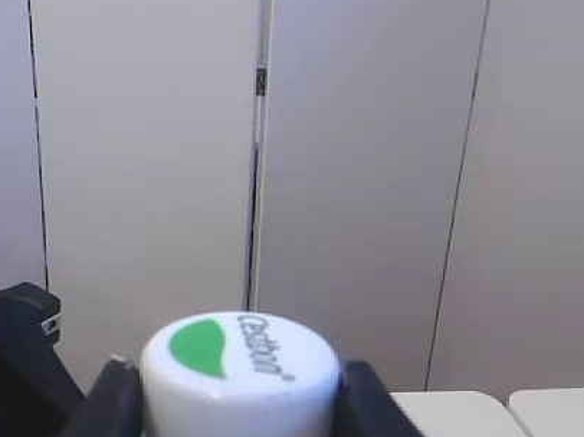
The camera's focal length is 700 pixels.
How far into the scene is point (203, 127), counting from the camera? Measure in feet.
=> 4.0
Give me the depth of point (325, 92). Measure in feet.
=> 4.1
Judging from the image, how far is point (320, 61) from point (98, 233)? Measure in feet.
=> 1.7
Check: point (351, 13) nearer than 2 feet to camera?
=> nope
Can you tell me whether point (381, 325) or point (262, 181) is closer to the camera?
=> point (262, 181)
